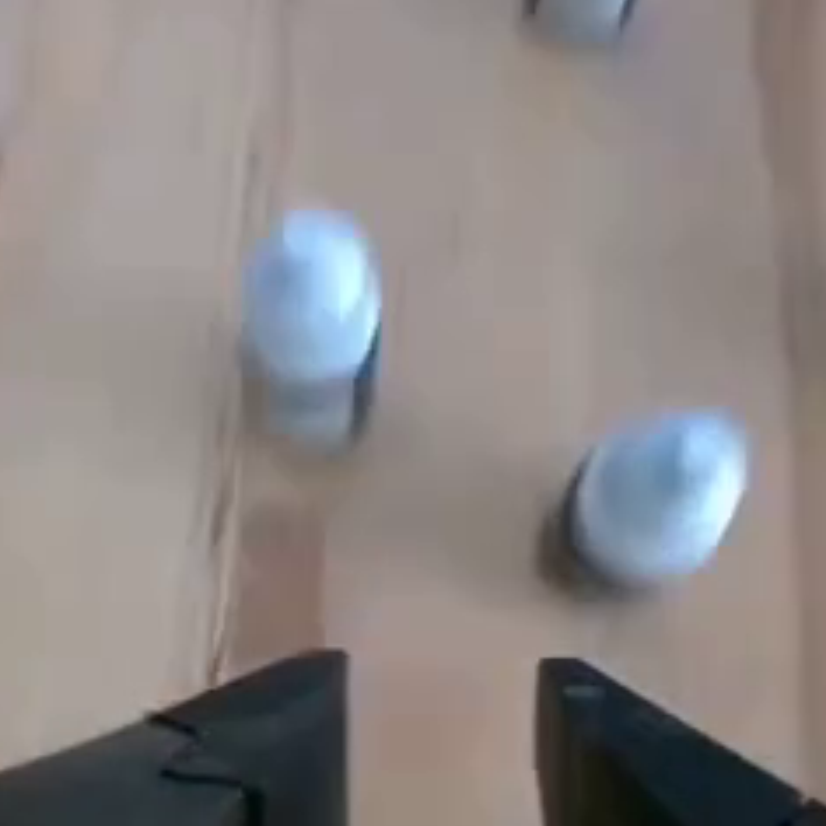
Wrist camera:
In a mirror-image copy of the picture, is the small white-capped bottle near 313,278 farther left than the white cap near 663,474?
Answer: no
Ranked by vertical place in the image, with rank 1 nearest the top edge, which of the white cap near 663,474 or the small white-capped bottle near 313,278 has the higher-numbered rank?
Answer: the white cap
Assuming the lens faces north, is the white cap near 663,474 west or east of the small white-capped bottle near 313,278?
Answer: east
